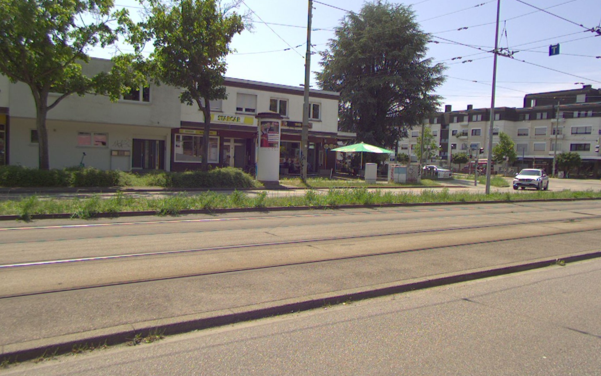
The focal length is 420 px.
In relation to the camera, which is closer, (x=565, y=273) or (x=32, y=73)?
(x=565, y=273)

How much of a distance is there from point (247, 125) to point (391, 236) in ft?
78.6

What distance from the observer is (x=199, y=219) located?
9782 millimetres

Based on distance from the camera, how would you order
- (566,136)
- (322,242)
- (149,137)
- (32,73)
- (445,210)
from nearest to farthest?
(322,242) → (445,210) → (32,73) → (149,137) → (566,136)

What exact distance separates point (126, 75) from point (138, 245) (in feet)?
41.1

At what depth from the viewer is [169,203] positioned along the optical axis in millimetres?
10595

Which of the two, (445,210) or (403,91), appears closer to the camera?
(445,210)

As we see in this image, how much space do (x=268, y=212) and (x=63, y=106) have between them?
1879 centimetres

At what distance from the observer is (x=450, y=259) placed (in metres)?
7.16

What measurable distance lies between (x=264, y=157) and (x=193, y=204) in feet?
44.7

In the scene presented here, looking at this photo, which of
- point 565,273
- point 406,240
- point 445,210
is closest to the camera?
point 565,273

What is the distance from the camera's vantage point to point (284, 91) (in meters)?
33.1

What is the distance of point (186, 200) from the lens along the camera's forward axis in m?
11.3

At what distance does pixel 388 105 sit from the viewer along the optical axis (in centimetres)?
4763

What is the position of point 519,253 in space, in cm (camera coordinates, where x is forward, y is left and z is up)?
(795, -385, -111)

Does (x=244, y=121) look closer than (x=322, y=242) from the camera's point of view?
No

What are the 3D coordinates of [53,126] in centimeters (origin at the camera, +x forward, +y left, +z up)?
(2534, 1555, 369)

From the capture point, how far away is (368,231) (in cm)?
942

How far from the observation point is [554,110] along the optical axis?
82110 mm

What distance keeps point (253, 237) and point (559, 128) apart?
284 feet

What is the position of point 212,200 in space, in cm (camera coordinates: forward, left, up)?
(1144, 241, -32)

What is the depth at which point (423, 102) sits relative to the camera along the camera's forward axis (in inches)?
1802

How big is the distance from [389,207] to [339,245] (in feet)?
23.1
